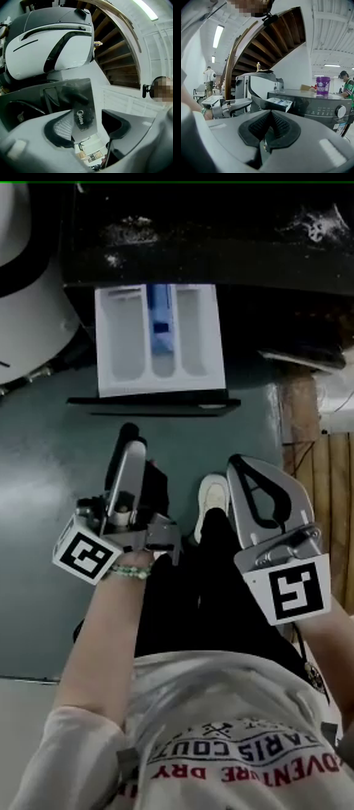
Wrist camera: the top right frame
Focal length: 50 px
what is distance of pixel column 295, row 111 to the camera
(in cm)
25.6 cm
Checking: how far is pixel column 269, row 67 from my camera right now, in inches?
78.0 in
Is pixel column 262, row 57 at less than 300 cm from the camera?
Yes
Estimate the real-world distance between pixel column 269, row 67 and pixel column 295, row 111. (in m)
1.960 m
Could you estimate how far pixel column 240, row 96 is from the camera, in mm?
748 mm
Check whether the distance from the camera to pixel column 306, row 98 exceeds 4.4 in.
Yes
